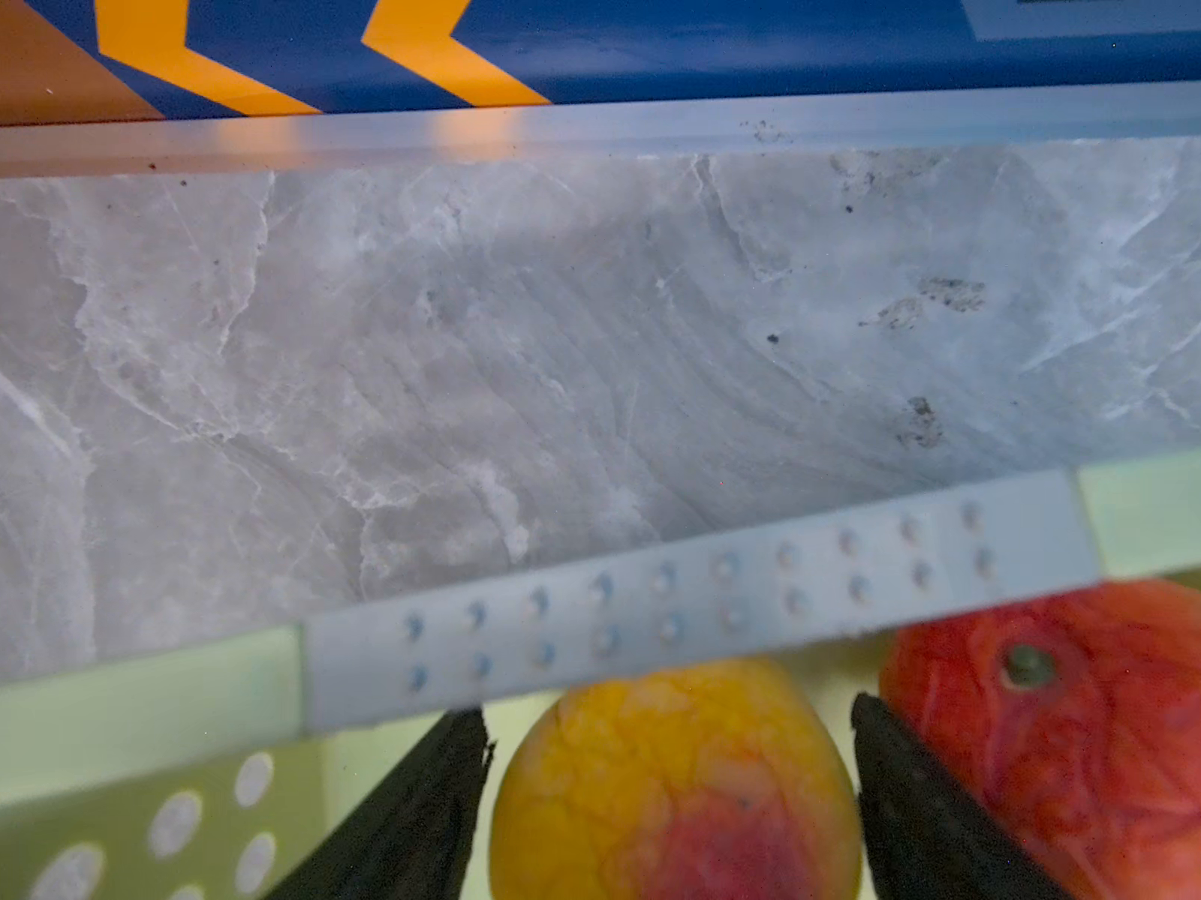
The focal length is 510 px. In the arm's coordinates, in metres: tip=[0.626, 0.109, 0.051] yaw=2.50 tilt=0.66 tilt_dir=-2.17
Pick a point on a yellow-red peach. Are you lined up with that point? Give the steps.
Yellow-red peach: at (671, 779)
Spot straight below the gripper: (671, 727)
Error right in the picture ≈ 0.001 m
Error up in the picture ≈ 0.000 m
Picture right, in the arm's axes = (cos(yaw), sin(yaw)) = (cos(2.50), sin(2.50)) = (-0.801, 0.598)
Picture up, in the arm's axes = (-sin(yaw), cos(yaw)) = (-0.598, -0.801)
Move = error right × picture right + error up × picture up = 0.001 × (-0.801, 0.598) + 0.000 × (-0.598, -0.801) = (-0.001, 0.001) m
Target = tip + move = (0.626, 0.109) + (-0.001, 0.001) = (0.625, 0.110) m
Distance to move = √((-0.001)² + 0.001²) = 0.001 m
Lined up (within 0.02 m)? 0.001 < 0.02, so yes
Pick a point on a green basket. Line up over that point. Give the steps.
Green basket: at (118, 723)
Spot straight below the gripper: (671, 727)
Error right in the picture ≈ -0.053 m
Error up in the picture ≈ 0.014 m
Picture right, in the arm's axes = (cos(yaw), sin(yaw)) = (cos(2.50), sin(2.50)) = (-0.801, 0.598)
Picture up, in the arm's axes = (-sin(yaw), cos(yaw)) = (-0.598, -0.801)
Move = error right × picture right + error up × picture up = -0.053 × (-0.801, 0.598) + 0.014 × (-0.598, -0.801) = (0.034, -0.043) m
Target = tip + move = (0.626, 0.109) + (0.034, -0.043) = (0.660, 0.066) m
Distance to move = √(0.034² + (-0.043)²) = 0.055 m
Lined up to begin with (within 0.02 m)? 0.055 ≥ 0.02, so no
